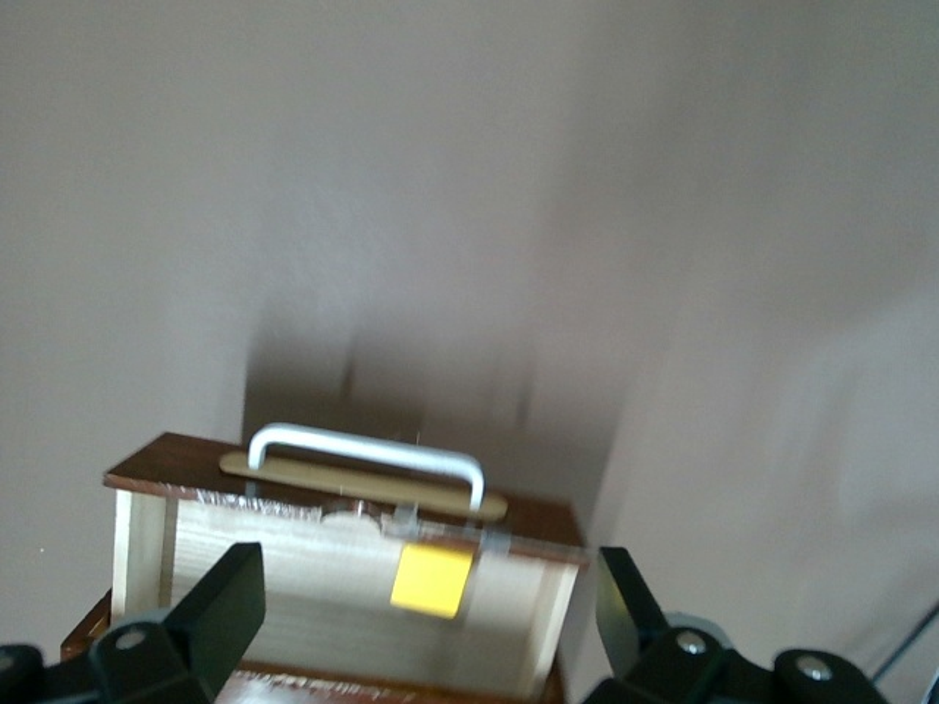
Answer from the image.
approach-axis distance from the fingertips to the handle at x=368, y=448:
233 millimetres.
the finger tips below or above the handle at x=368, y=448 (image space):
Below.
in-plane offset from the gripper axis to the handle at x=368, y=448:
Left: 60 millimetres, down: 33 millimetres.
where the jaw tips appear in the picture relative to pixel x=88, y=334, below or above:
Below.
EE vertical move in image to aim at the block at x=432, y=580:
Down.
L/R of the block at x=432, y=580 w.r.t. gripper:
Left.
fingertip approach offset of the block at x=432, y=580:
234 millimetres.
